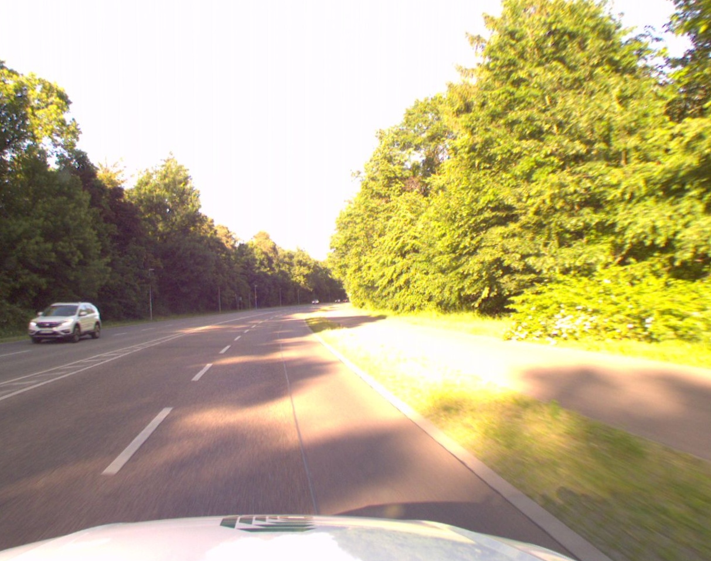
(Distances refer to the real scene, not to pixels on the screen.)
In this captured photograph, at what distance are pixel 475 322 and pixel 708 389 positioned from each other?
15240mm

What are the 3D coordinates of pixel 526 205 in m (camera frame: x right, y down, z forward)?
(5.09, -2.29, 19.00)

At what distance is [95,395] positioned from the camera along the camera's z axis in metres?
8.78

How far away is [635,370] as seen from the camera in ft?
36.0

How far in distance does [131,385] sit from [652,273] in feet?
47.5

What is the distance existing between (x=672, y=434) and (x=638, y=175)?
37.0 feet

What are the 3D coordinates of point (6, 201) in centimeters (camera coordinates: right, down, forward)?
(-2450, -549, 3644)

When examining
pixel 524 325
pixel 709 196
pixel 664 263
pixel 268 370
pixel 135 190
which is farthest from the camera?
pixel 135 190

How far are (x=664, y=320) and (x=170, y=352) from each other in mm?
12581

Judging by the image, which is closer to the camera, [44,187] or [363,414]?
[363,414]

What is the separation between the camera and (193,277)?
235 feet

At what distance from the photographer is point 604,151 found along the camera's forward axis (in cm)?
1911

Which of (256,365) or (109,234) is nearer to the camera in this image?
(256,365)

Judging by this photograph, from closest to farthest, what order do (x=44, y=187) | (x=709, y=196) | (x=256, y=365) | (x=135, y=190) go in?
(x=256, y=365), (x=709, y=196), (x=44, y=187), (x=135, y=190)

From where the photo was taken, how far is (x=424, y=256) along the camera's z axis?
37742 mm

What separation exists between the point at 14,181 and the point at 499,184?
3278 cm

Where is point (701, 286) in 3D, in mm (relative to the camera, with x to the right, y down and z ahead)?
(7638, 165, 14460)

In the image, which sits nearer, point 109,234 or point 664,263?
point 664,263

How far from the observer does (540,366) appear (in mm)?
12080

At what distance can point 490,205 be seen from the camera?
22.1 m

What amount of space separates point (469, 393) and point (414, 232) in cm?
3254

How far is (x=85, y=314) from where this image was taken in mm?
23028

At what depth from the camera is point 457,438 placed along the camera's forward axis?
21.0ft
